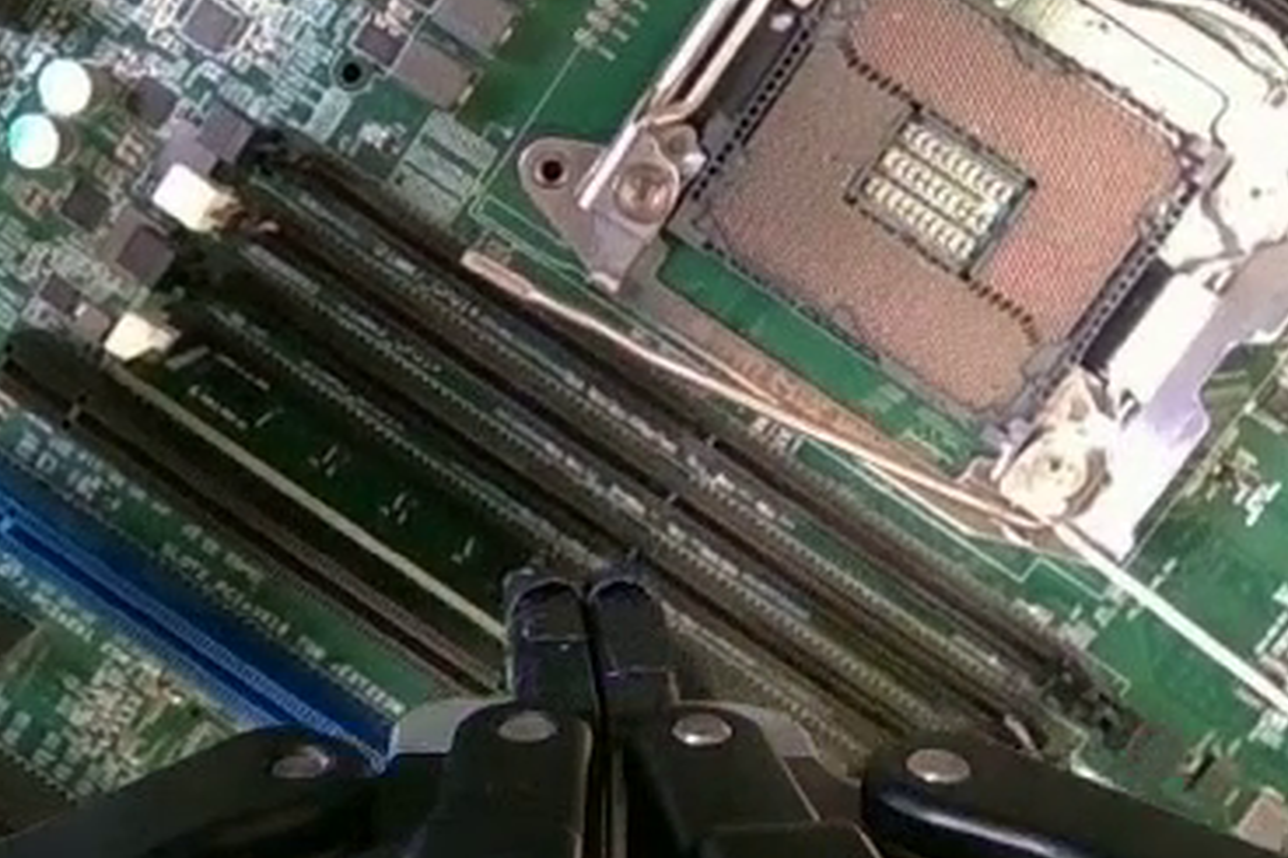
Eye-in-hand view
**Question:** how wide the empty processor socket is? Tell me briefly.
**Answer:** 0.059 m, roughly.

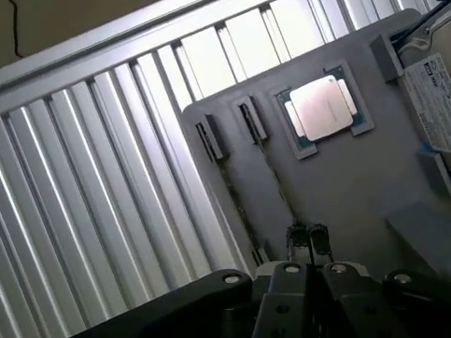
**Question:** how wide the square silver processor is? Tell me briefly.
**Answer:** 0.044 m, roughly.

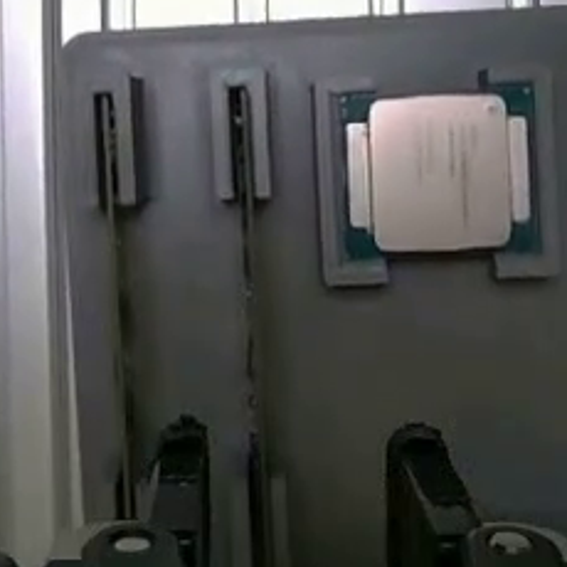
**Question:** how wide the processor chip is? Tell me briefly.
**Answer:** 0.039 m, roughly.

